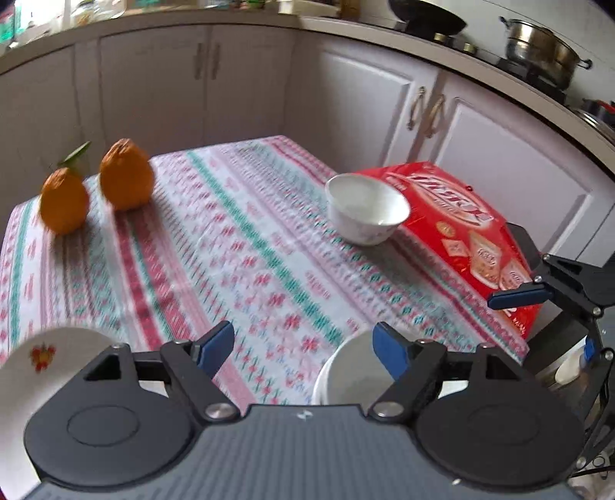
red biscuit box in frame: Yes.
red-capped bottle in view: No.
